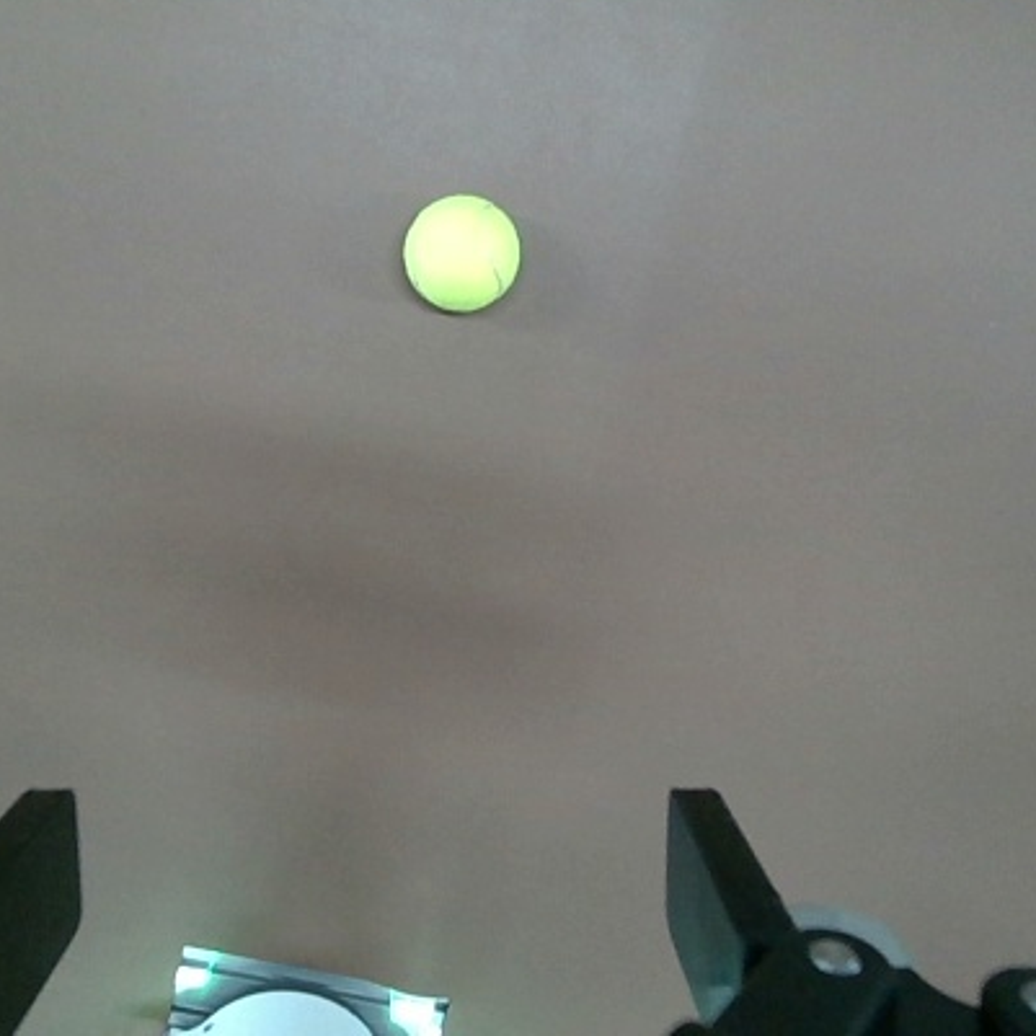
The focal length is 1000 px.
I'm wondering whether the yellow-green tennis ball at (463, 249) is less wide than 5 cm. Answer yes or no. no
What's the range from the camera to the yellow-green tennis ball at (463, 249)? around 21.9 in
